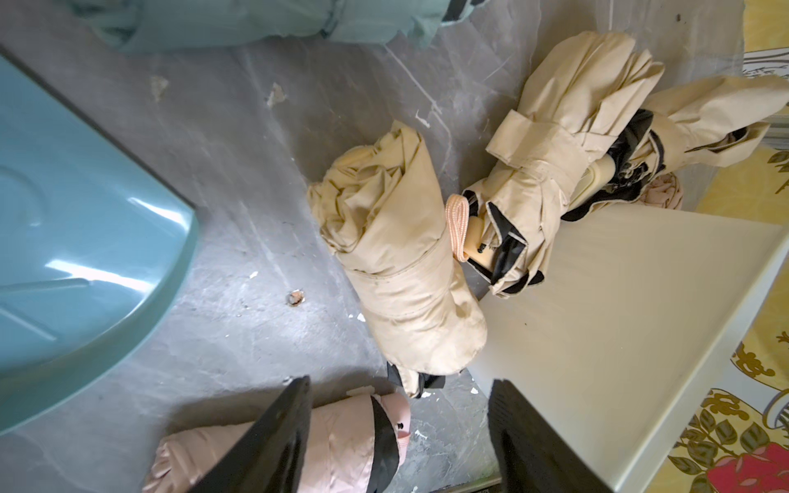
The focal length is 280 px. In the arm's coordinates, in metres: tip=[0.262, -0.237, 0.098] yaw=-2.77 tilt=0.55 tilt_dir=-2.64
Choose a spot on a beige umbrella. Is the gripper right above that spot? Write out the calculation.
Beige umbrella: pixel (401, 272)
Going straight down, the gripper lands at: (317, 272)
Gap right in the picture ≈ 0.027 m
Gap up in the picture ≈ 0.019 m
Picture right, in the arm's axes = (cos(yaw), sin(yaw)) = (cos(-2.77), sin(-2.77)) = (-0.932, -0.363)
Picture up, in the arm's axes = (-sin(yaw), cos(yaw)) = (0.363, -0.932)
Move = gap right * picture right + gap up * picture up = 0.027 * (-0.932, -0.363) + 0.019 * (0.363, -0.932) = (-0.018, -0.028) m
Goal = tip + move = (0.262, -0.237) + (-0.018, -0.028) = (0.244, -0.265) m
Distance to move = sqrt((-0.018)^2 + (-0.028)^2) = 0.033 m
Lined up (within 0.02 m)? 0.033 >= 0.02, so no
